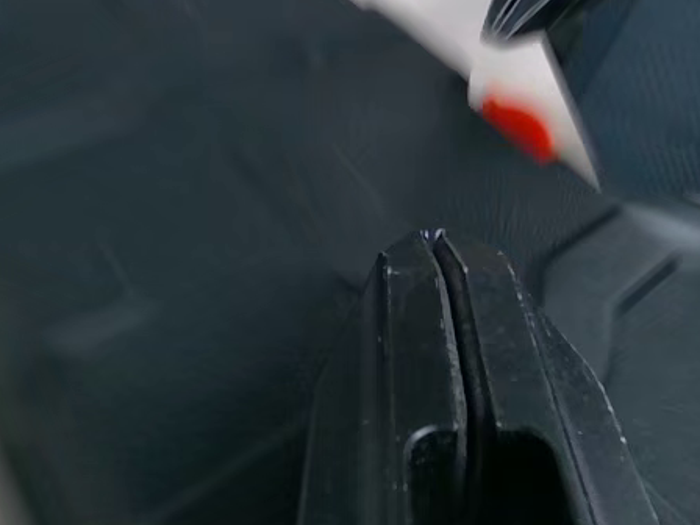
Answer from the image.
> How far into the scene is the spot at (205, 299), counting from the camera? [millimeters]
Approximately 110 millimeters.
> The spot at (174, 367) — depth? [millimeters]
The depth is 102 millimeters.
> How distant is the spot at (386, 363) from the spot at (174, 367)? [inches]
approx 2.0 inches
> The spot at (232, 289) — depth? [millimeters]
111 millimeters.
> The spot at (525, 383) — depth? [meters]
Roughly 0.062 meters.
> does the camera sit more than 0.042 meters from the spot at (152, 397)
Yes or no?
Yes
